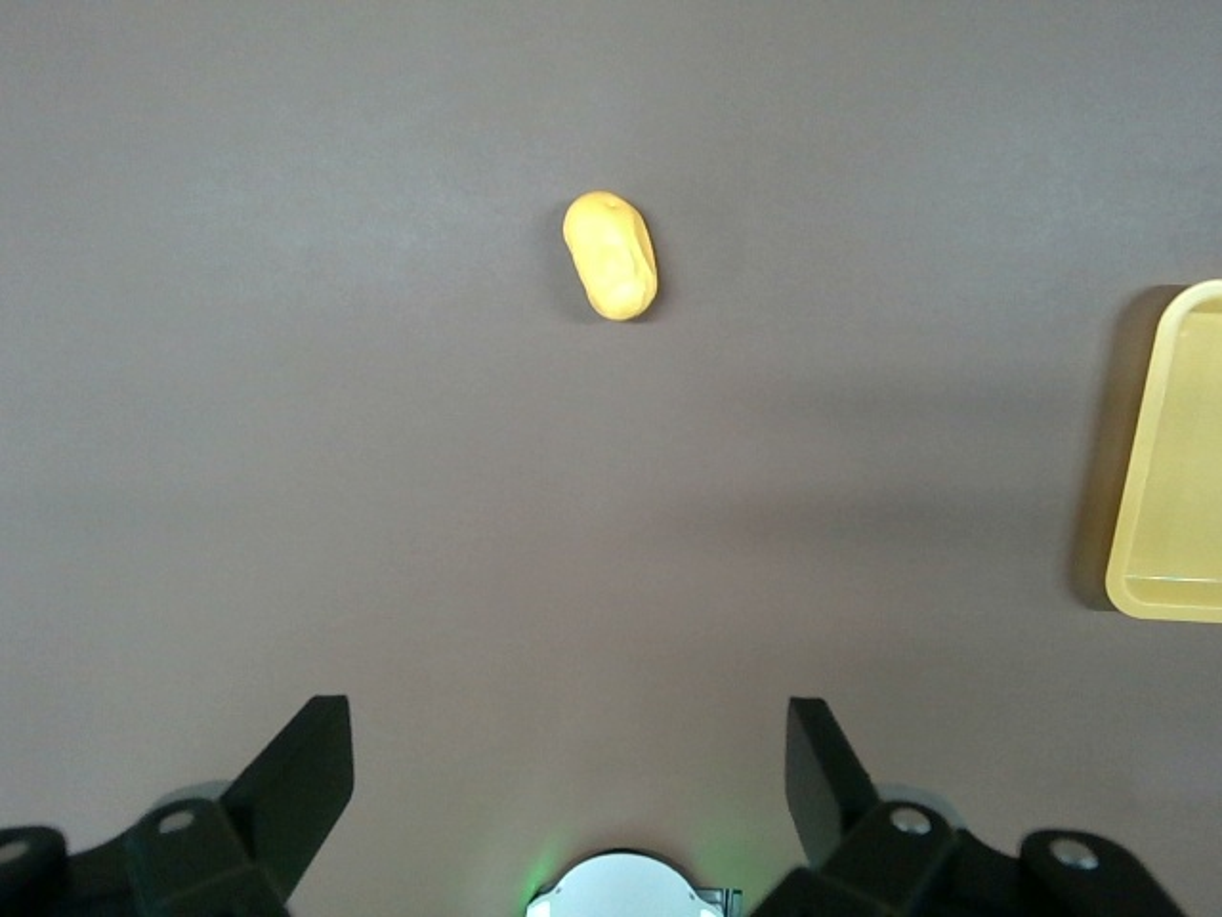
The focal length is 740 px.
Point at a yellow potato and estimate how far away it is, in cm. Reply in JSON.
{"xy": [613, 253], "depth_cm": 50.0}
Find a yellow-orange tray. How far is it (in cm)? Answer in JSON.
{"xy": [1169, 459], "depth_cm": 56.6}
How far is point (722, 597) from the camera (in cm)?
61.8
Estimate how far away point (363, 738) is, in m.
0.674
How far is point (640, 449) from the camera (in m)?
0.594
